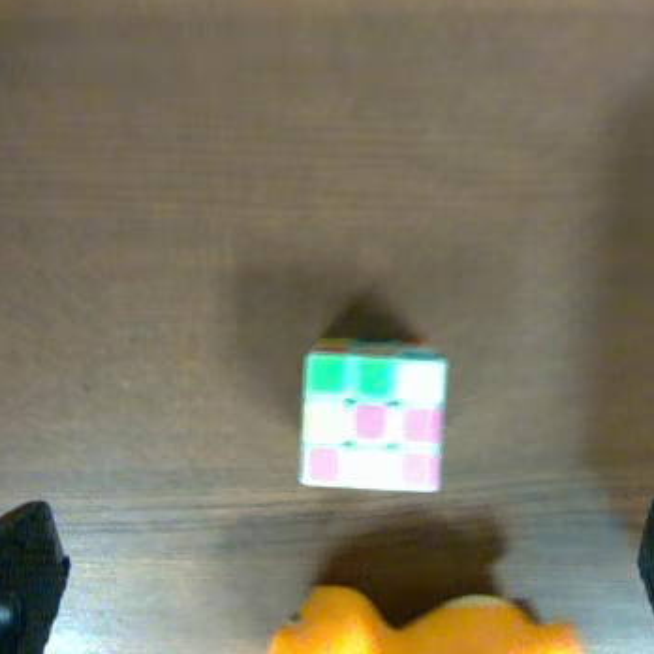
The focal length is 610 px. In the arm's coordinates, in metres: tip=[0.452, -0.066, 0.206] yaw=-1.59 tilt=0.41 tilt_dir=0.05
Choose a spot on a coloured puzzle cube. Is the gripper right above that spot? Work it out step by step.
Coloured puzzle cube: pixel (371, 380)
Going straight down, the gripper lands at: (366, 382)
Gap right in the image ~ 0.002 m
Gap up in the image ~ 0.001 m
Image right, in the arm's axes = (cos(yaw), sin(yaw)) = (cos(-1.59), sin(-1.59)) = (-0.019, -1.000)
Image up, in the arm's axes = (-sin(yaw), cos(yaw)) = (1.000, -0.019)
Move = gap right * image right + gap up * image up = 0.002 * (-0.019, -1.000) + 0.001 * (1.000, -0.019) = (0.001, -0.002) m
Target = tip + move = (0.452, -0.066) + (0.001, -0.002) = (0.453, -0.068) m
Length of the move = sqrt(0.001**2 + (-0.002)**2) = 0.002 m
Lined up (within 0.02 m)? 0.002 < 0.02, so yes
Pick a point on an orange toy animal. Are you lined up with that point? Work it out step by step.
Orange toy animal: pixel (476, 624)
Going straight down, the gripper lands at: (366, 382)
Gap right in the image ~ 0.050 m
Gap up in the image ~ -0.111 m
Image right, in the arm's axes = (cos(yaw), sin(yaw)) = (cos(-1.59), sin(-1.59)) = (-0.019, -1.000)
Image up, in the arm's axes = (-sin(yaw), cos(yaw)) = (1.000, -0.019)
Move = gap right * image right + gap up * image up = 0.050 * (-0.019, -1.000) + (-0.111) * (1.000, -0.019) = (-0.112, -0.048) m
Target = tip + move = (0.452, -0.066) + (-0.112, -0.048) = (0.340, -0.114) m
Length of the move = sqrt((-0.112)**2 + (-0.048)**2) = 0.122 m
Lined up (within 0.02 m)? 0.122 >= 0.02, so no
